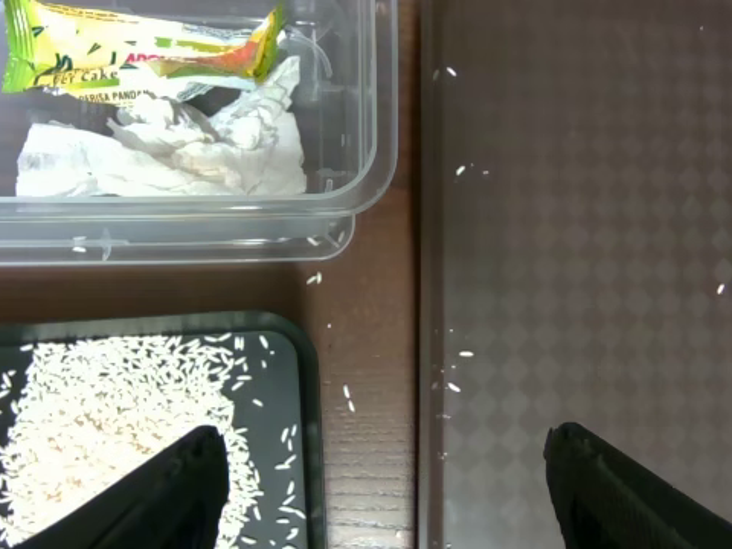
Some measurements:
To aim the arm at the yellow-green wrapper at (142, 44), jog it 4.5 inches left and 2.7 inches up.
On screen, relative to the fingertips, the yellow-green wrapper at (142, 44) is higher.
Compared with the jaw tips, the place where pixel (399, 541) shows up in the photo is lower.
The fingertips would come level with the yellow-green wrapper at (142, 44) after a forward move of 7.3 inches.
